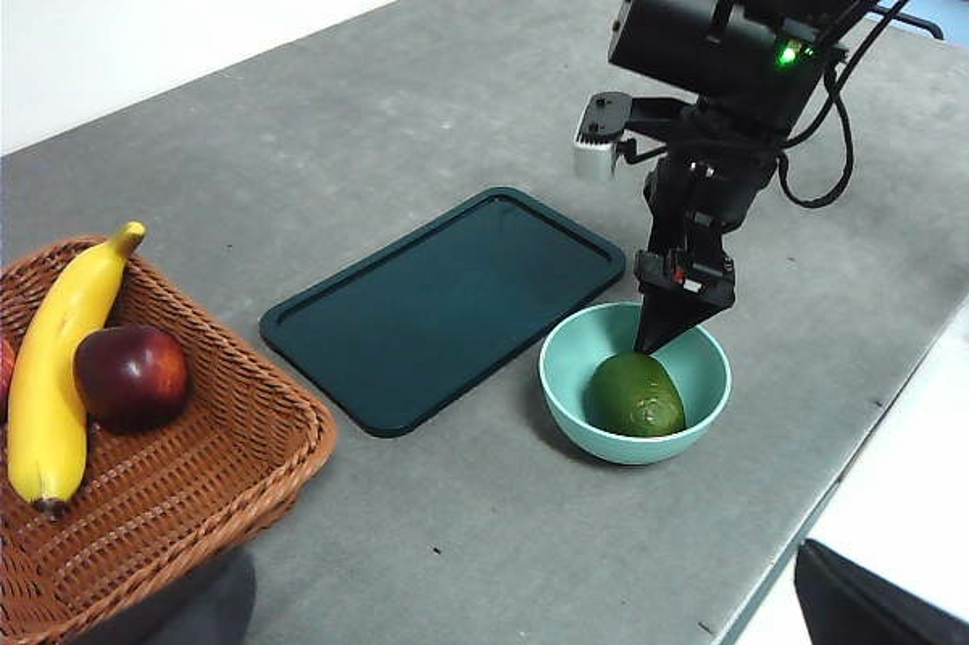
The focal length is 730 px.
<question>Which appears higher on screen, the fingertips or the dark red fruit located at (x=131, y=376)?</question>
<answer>the dark red fruit located at (x=131, y=376)</answer>
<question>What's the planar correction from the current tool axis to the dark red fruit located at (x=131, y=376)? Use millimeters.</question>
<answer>left: 239, down: 78</answer>
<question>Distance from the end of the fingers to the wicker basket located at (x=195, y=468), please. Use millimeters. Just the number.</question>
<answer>399</answer>
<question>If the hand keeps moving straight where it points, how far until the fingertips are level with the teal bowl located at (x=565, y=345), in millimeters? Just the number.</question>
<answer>364</answer>
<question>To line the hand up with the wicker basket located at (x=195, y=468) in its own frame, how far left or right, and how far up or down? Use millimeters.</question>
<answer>left: 210, down: 139</answer>
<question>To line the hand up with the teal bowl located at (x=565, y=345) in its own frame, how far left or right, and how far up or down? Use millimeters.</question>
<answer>right: 24, down: 75</answer>
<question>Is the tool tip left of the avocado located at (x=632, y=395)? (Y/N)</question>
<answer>Y</answer>
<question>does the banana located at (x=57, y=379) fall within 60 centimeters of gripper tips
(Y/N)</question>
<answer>Y</answer>
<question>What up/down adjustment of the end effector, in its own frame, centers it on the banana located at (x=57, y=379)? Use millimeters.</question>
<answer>down: 83</answer>
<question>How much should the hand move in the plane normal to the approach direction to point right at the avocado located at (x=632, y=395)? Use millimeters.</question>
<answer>right: 64, down: 94</answer>
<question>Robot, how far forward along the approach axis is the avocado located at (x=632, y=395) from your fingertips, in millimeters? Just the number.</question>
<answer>321</answer>
